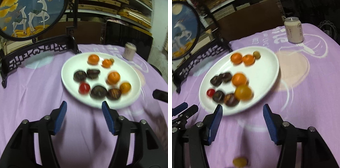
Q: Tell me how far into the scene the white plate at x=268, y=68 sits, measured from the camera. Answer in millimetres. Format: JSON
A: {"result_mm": 253}
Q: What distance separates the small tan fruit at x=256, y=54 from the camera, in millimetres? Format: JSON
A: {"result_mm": 287}
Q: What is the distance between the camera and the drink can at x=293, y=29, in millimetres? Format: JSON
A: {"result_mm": 261}
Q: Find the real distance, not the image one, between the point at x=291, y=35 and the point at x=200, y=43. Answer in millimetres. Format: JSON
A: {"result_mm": 1176}
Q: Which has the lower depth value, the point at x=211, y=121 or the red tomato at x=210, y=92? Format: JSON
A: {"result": "point at x=211, y=121"}
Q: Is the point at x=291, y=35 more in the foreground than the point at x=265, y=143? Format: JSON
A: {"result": false}
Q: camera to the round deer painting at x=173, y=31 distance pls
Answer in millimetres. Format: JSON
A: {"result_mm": 243}
